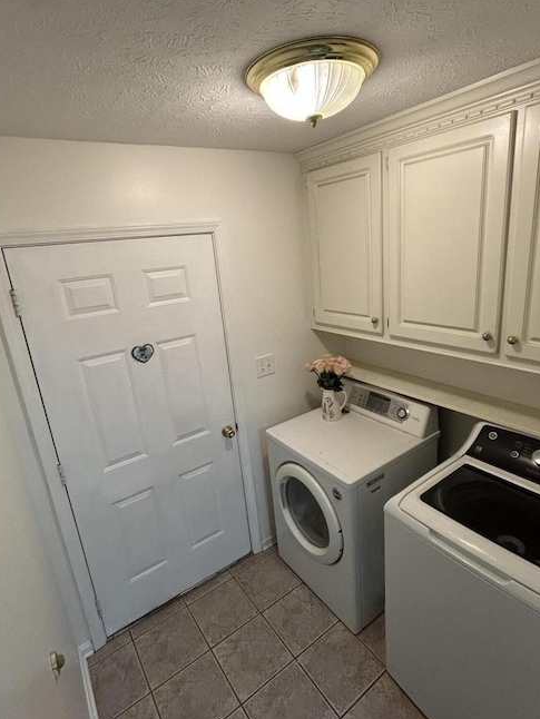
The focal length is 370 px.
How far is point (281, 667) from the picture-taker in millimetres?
1767

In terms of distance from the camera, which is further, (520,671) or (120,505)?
(120,505)

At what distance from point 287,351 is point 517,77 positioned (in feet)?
5.06

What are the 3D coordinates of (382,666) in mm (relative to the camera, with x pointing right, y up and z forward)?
(507, -1370, 1735)

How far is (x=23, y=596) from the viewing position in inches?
37.1

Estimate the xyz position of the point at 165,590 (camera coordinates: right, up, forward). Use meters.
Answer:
(-0.56, -1.24, 2.08)

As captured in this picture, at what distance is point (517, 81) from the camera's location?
115cm

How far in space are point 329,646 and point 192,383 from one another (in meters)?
1.42

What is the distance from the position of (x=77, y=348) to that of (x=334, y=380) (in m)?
1.28

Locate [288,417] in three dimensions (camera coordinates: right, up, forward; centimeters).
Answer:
(12, -35, 234)

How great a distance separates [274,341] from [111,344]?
0.88 meters

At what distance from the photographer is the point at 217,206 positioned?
1836mm

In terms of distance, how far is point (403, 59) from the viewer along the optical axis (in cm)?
102

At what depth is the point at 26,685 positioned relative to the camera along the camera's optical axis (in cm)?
78

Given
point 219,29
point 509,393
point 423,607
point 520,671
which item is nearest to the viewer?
point 219,29

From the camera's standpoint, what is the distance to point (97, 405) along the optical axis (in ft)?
5.60

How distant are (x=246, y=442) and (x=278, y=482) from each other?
11.3 inches

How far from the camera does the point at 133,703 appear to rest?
169 centimetres

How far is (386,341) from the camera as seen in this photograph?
185 centimetres

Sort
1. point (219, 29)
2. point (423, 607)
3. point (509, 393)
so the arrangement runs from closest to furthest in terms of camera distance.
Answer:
point (219, 29)
point (423, 607)
point (509, 393)

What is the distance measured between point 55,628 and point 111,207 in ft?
5.17

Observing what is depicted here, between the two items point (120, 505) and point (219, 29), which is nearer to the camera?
point (219, 29)

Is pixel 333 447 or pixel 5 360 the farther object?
pixel 333 447
